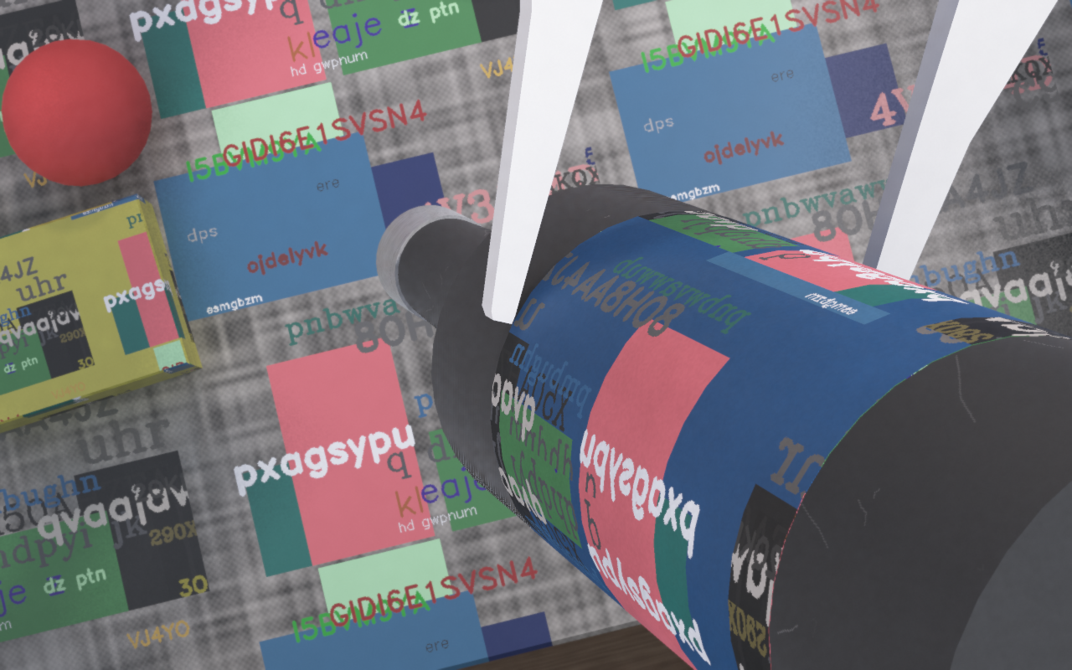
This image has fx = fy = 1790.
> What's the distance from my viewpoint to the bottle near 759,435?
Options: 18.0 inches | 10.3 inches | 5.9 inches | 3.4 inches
10.3 inches
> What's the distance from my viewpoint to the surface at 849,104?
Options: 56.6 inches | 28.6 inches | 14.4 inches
28.6 inches
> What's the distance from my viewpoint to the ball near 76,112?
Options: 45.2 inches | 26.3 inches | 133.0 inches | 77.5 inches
26.3 inches
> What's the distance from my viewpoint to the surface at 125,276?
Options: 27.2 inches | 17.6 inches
27.2 inches
